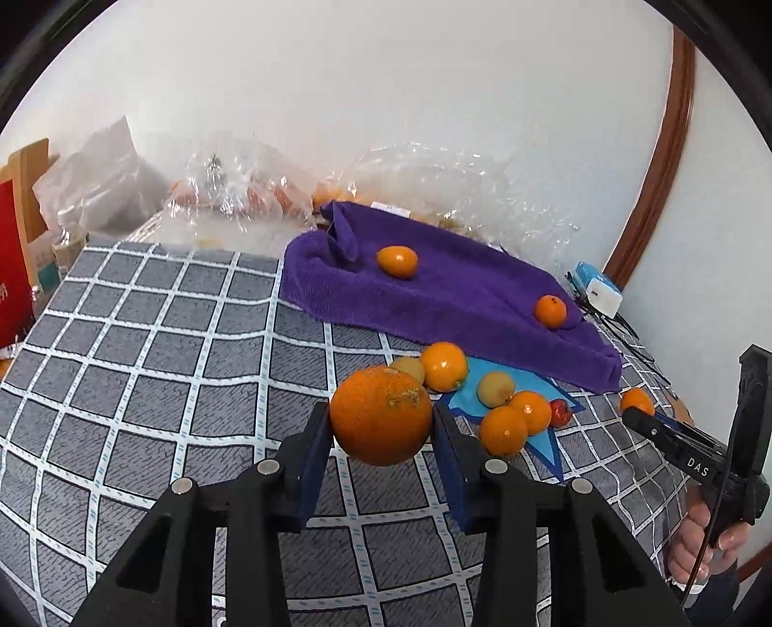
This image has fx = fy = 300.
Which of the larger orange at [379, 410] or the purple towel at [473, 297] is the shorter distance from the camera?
The larger orange.
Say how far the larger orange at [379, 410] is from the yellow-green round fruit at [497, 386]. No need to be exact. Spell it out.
Twelve centimetres.
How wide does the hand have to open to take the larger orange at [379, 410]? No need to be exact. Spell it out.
Four centimetres.
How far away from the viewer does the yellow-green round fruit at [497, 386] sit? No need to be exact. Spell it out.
Nineteen centimetres.
